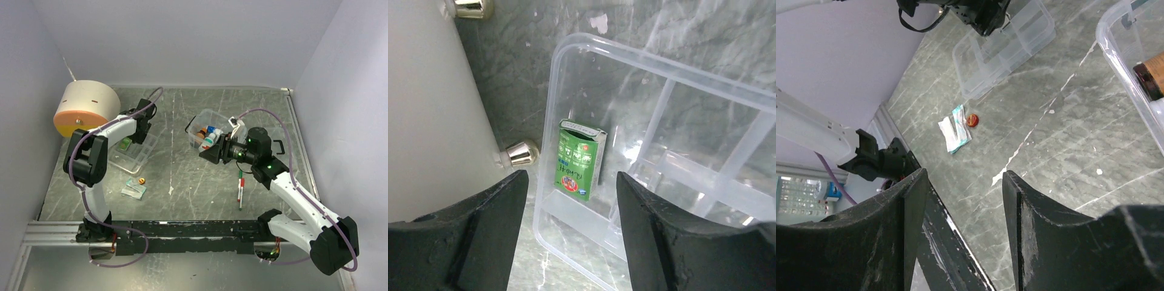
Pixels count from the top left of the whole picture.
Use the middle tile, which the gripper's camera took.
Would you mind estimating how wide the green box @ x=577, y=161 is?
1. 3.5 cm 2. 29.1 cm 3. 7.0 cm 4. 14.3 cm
1.
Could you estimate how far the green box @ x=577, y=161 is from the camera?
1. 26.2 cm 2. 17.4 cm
2.
